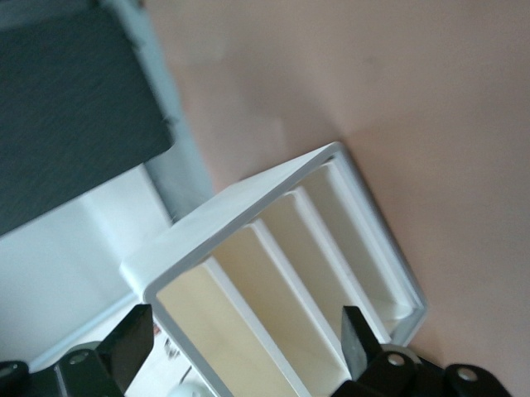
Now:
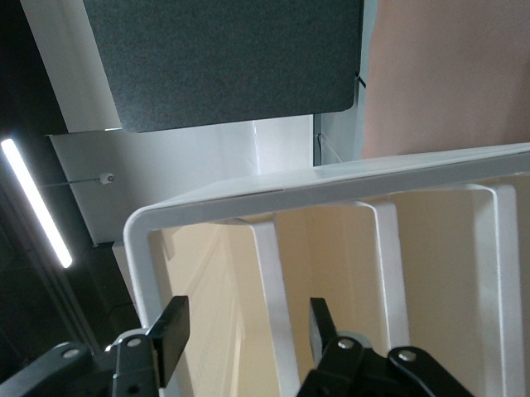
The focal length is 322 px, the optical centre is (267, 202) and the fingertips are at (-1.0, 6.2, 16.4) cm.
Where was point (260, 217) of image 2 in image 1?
[205, 257]
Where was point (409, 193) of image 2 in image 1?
[264, 210]
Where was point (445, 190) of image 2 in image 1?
[277, 199]
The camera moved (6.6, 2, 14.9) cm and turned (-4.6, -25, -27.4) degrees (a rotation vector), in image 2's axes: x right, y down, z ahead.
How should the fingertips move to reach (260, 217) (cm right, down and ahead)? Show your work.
Same point in image 1: (205, 257)
Lens distortion: small
With the camera's turn undone = (205, 257) rotated by (4.6, 25, 27.4) degrees = (330, 230)
Shift in x = 330 − 260 = 70 px
Pixels from centre = 330 − 267 = 63 px
Depth = (focal length × move right − pixels from centre × move ahead) ÷ shift = (322 × 6.6 − 63 × 14.9) ÷ 70 = (2125.2 − 938.7) ÷ 70 = 1186.5 ÷ 70 = 16.9 cm
Right of the camera = (x − centre x) × depth ÷ focal length = (260 − 267) × 16.9 ÷ 322 = -0.4 cm
Down from the camera = (y − centre y) × depth ÷ focal length = (217 − 202) × 16.9 ÷ 322 = 0.8 cm
Offset = (right, down, depth) − fingertips = (-0.4, 0.8, 16.9) − (-1.0, 6.2, 16.4) = (0.6, -5.4, 0.5) cm
Would the fingertips close on that exact spot? no
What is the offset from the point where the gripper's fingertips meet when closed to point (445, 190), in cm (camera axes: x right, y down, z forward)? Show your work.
Same point in image 1: (277, 199)
Lens distortion: small
With the camera's turn undone = (277, 199) rotated by (4.6, 25, 27.4) degrees = (431, 214)
Shift in y = 214 − 190 = 24 px
Pixels from centre = 214 − 202 = 12 px
Depth = (focal length × move down − pixels from centre × move ahead) ÷ shift = (322 × 2 − 12 × 14.9) ÷ 24 = (644 − 178.8) ÷ 24 = 465.2 ÷ 24 = 19.4 cm
Right of the camera = (x − centre x) × depth ÷ focal length = (445 − 267) × 19.4 ÷ 322 = 10.7 cm
Down from the camera = (y − centre y) × depth ÷ focal length = (190 − 202) × 19.4 ÷ 322 = -0.7 cm
Offset = (right, down, depth) − fingertips = (10.7, -0.7, 19.4) − (-1.0, 6.2, 16.4) = (11.7, -6.9, 3.0) cm
Would the fingertips close on that exact spot? no
